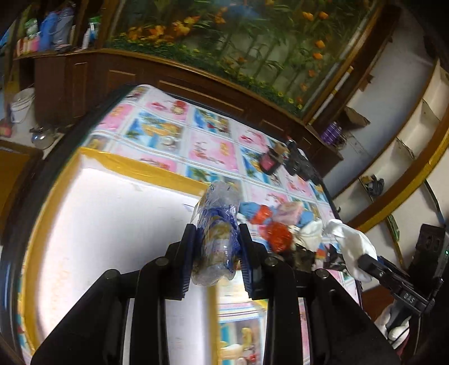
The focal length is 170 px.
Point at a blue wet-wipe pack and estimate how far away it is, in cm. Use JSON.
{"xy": [217, 247], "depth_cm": 9.0}
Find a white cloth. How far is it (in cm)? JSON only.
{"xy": [353, 245], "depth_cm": 19.5}
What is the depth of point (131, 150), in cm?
31.4
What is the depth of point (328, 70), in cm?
100.2
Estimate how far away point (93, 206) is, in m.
0.206
